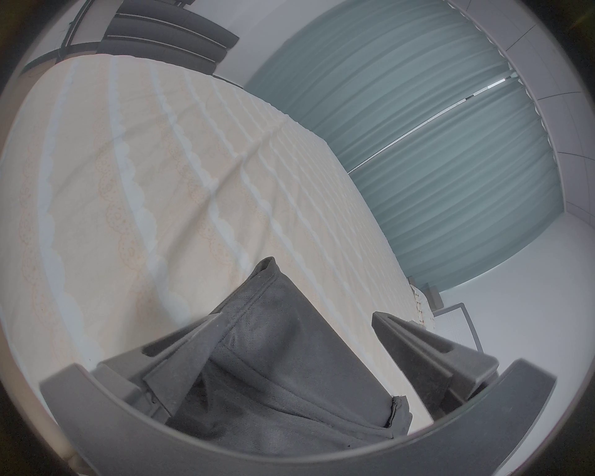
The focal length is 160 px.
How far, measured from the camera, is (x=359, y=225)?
607mm

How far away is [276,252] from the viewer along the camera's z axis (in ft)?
0.647

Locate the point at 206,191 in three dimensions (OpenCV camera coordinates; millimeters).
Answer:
(-94, -48, 152)

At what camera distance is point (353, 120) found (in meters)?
1.253

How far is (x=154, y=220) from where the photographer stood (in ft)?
0.334

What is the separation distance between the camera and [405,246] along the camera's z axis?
146.1cm

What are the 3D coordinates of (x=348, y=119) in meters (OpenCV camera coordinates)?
(0.490, -1.120, 1.269)

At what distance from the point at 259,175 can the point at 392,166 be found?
1492 millimetres

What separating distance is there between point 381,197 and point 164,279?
1.634 metres

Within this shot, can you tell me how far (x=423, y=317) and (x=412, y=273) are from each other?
693mm

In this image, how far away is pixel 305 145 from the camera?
1.866ft

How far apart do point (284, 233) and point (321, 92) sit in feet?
5.979

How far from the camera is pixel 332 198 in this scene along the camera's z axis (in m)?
0.480

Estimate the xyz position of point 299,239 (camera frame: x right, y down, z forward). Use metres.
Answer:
(0.005, 0.003, 0.249)

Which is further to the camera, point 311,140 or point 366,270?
point 311,140

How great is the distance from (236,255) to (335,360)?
17.3cm

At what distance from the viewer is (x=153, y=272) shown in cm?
8.7

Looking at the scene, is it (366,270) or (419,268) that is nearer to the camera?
(366,270)

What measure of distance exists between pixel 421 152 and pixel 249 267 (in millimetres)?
1710

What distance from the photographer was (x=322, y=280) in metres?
0.245

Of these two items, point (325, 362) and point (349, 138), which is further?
point (349, 138)

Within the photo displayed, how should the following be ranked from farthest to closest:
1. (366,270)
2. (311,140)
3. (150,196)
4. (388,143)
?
(388,143) → (311,140) → (366,270) → (150,196)

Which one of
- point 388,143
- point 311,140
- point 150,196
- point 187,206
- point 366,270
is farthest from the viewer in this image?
point 388,143
